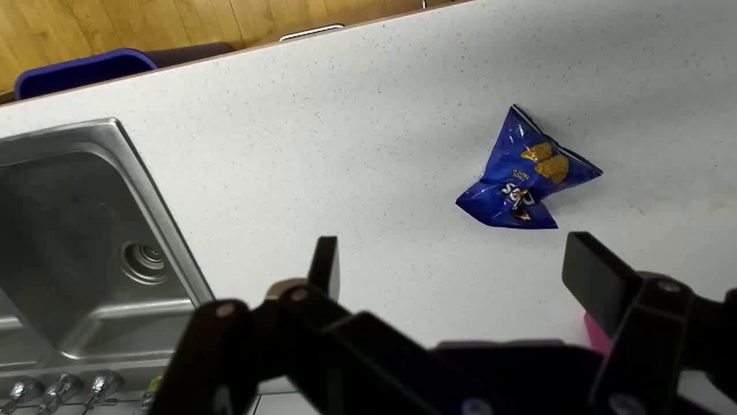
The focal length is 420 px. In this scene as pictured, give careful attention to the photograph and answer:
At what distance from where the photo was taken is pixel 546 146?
19.30 inches

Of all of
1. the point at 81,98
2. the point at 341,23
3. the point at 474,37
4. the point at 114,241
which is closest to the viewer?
the point at 474,37

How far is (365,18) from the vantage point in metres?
1.306

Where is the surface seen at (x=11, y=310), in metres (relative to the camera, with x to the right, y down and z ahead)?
(-0.674, 0.201, 0.786)

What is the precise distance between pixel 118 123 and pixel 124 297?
0.507 m

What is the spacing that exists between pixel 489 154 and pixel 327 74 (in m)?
0.231

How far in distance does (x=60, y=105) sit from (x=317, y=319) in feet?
2.122

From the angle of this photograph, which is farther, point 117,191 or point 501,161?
point 117,191

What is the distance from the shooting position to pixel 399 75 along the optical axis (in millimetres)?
509

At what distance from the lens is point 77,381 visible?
875mm

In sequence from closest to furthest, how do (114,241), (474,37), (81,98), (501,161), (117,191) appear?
(474,37)
(501,161)
(81,98)
(117,191)
(114,241)

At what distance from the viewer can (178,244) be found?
67.7 centimetres

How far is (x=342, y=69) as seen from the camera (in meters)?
0.512

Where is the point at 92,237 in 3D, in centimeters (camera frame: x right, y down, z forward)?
(-56.9, 7.1, 85.4)

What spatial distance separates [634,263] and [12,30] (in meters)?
1.918

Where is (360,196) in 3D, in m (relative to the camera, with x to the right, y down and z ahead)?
(-0.017, -0.009, 0.599)

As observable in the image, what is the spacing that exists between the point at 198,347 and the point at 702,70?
588mm

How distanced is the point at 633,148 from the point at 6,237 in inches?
40.63

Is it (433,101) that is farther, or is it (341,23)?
(341,23)

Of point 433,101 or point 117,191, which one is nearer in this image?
point 433,101

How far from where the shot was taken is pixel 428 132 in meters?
0.540

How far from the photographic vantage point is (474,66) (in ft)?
1.623

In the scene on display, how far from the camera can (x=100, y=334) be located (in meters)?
0.903
